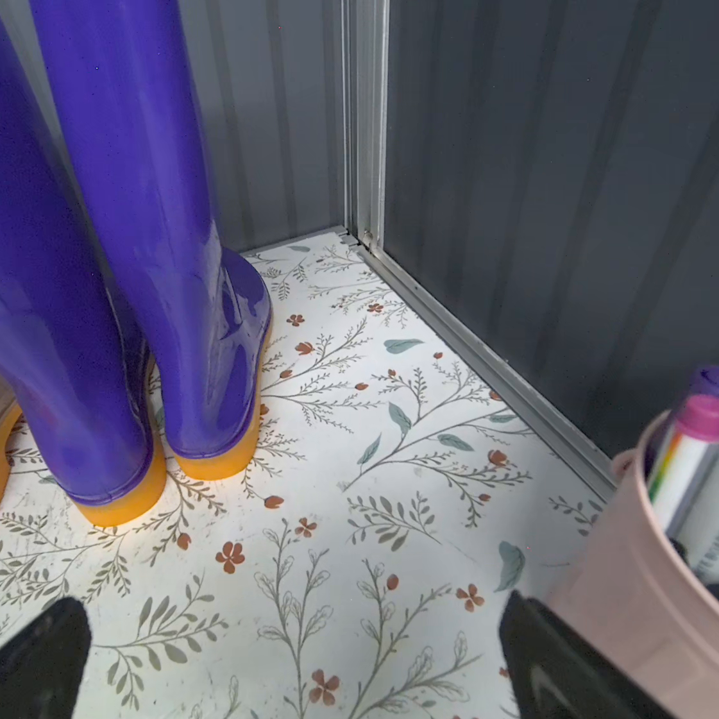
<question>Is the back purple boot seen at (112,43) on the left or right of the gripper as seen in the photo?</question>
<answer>left</answer>
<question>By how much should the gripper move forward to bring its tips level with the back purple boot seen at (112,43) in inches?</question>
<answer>about 3.3 in</answer>
